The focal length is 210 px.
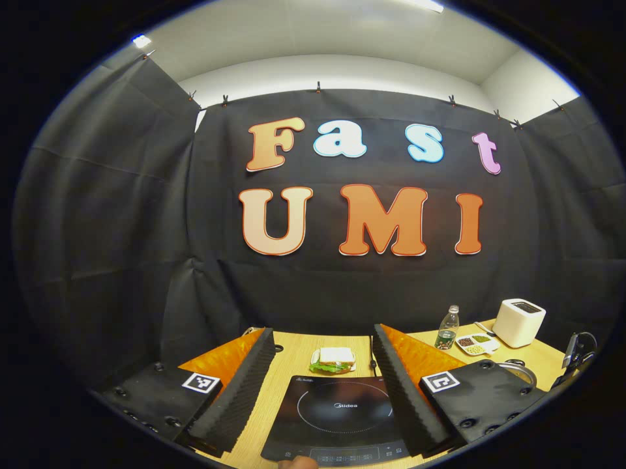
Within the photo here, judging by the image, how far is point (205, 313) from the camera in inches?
32.58

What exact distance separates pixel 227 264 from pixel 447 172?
103.2 cm

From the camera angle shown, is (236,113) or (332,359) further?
(236,113)

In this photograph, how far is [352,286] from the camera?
2.479 feet

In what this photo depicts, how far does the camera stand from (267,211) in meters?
0.813

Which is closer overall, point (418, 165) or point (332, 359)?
point (332, 359)

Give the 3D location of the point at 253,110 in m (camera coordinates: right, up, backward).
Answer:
(-0.300, 0.694, -0.827)

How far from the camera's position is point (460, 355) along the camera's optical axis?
457 mm

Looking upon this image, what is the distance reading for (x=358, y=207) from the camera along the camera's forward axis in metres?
0.747

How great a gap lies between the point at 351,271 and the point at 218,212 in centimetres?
63.3

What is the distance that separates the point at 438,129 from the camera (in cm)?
71.6

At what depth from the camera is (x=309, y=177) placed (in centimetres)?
79.4

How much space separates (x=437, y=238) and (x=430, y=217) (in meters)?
0.101

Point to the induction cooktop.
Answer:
(337, 417)

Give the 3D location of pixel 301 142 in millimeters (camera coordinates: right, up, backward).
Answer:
(-51, 437, -800)

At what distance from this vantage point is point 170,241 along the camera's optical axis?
2.397ft

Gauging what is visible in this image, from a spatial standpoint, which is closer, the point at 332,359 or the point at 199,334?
the point at 332,359

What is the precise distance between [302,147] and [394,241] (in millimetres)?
566
